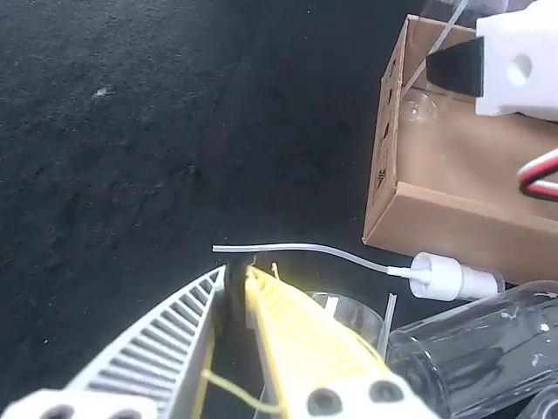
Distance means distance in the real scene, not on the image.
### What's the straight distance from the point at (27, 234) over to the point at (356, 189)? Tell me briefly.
Best guess: 19.7 cm.

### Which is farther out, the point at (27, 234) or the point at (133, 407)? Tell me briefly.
Farther: the point at (27, 234)

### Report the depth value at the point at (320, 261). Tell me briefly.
Maybe 22.3 cm.

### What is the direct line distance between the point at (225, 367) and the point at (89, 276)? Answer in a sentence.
My estimate is 8.8 cm.

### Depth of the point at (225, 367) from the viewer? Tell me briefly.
Depth: 19.2 cm.

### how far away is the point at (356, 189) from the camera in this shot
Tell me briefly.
25.6 cm from the camera.

